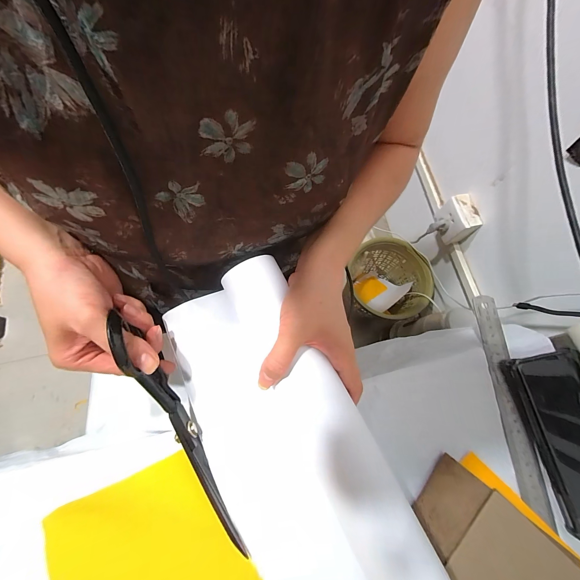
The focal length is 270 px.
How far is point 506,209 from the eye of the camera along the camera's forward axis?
55.4cm

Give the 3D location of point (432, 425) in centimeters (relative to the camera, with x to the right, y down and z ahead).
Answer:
(15.0, 14.2, 27.9)

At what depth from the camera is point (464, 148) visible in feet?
2.054

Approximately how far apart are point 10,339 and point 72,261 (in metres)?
1.188

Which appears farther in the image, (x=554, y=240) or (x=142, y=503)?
(x=554, y=240)

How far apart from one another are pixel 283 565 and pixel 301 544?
0.024 m

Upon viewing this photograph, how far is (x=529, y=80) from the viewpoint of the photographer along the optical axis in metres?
0.476

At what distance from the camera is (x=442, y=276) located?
77.1 centimetres

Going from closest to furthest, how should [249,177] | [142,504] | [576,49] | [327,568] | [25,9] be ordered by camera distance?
1. [25,9]
2. [249,177]
3. [327,568]
4. [142,504]
5. [576,49]

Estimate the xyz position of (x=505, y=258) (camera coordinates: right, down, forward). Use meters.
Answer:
(0.460, -0.066, 0.570)

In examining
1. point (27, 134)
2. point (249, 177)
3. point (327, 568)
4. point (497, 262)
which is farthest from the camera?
point (497, 262)

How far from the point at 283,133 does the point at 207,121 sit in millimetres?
48

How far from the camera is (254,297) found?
0.822 feet

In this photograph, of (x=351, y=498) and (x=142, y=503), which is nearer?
(x=351, y=498)

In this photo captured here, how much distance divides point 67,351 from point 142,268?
11.8 centimetres

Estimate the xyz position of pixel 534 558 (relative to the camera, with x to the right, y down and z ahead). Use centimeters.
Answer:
(22.4, 24.6, 24.5)

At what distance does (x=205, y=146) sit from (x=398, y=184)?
22.7 centimetres

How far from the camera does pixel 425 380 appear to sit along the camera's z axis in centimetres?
29.6

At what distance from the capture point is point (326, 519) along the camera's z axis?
0.755ft

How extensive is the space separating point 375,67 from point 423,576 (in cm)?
35.0

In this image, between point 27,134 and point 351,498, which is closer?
point 27,134

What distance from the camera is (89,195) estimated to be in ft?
0.548

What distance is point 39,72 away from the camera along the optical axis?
12.9 cm
